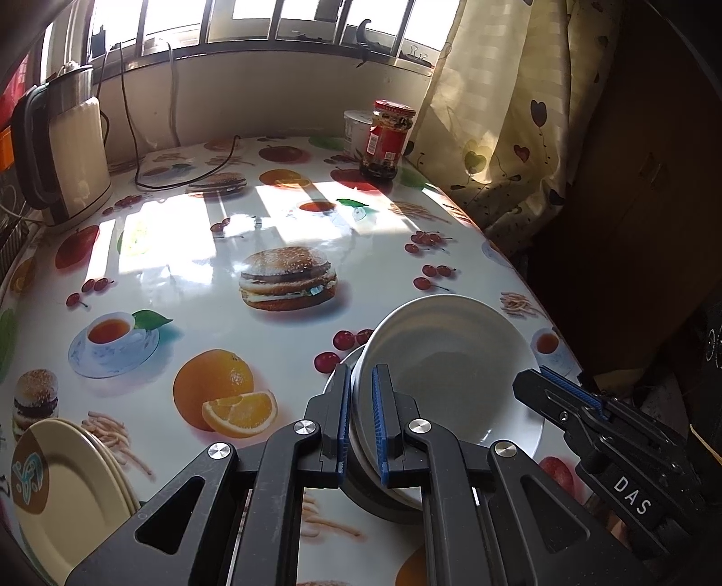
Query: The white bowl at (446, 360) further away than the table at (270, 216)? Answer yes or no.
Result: no
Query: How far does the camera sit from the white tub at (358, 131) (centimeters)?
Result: Looks like 42.3 cm.
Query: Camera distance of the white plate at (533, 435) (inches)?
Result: Maybe 4.7 in.
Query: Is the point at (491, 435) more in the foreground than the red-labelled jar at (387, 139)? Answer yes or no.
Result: yes
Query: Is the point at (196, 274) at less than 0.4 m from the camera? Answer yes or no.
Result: yes
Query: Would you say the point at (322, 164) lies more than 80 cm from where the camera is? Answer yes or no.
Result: no
